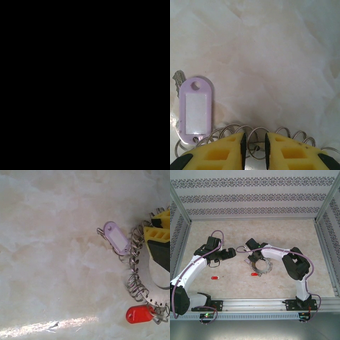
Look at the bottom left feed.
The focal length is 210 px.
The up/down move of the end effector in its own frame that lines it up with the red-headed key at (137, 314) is 15.7 centimeters down.
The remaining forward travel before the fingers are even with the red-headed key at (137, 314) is 13.6 centimeters.
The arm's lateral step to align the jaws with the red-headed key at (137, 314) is 8.5 centimeters right.
